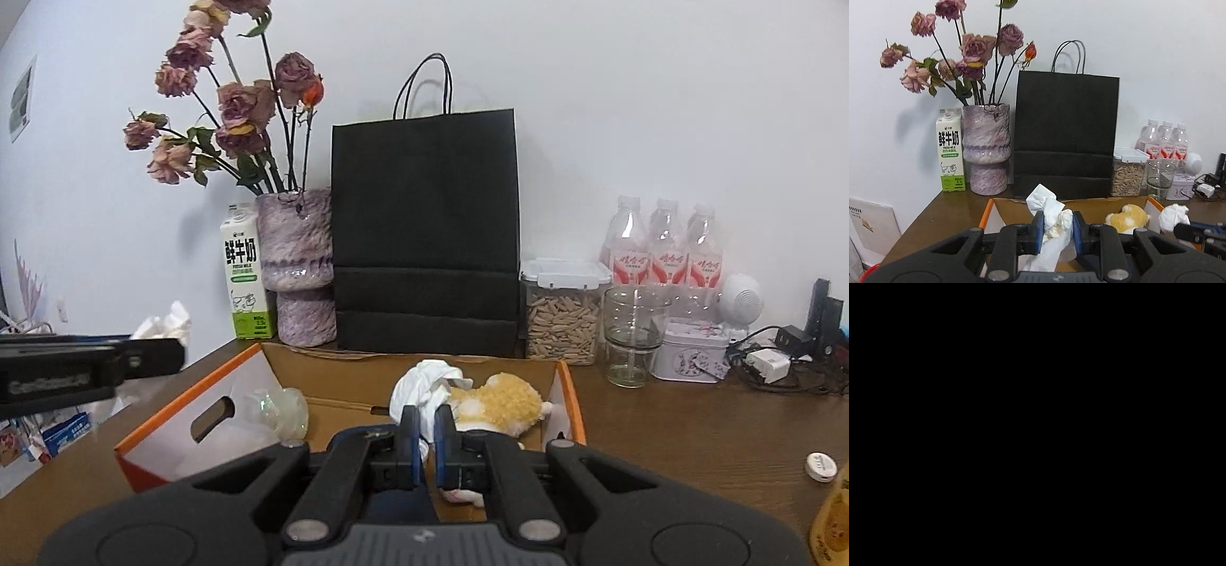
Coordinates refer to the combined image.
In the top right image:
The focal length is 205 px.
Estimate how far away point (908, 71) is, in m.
0.311
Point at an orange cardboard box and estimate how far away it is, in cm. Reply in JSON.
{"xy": [986, 215], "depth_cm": 31.0}
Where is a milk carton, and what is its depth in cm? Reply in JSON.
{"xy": [950, 157], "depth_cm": 50.9}
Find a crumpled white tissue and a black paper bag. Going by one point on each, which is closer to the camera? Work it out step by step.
Crumpled white tissue: pixel (1044, 198), depth ~ 17.1 cm
Black paper bag: pixel (1066, 136), depth ~ 50.3 cm
Compare the depths: 17.1 < 50.3
Closer to the camera: crumpled white tissue
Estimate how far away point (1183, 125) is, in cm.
59.9
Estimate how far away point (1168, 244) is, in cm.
7.8
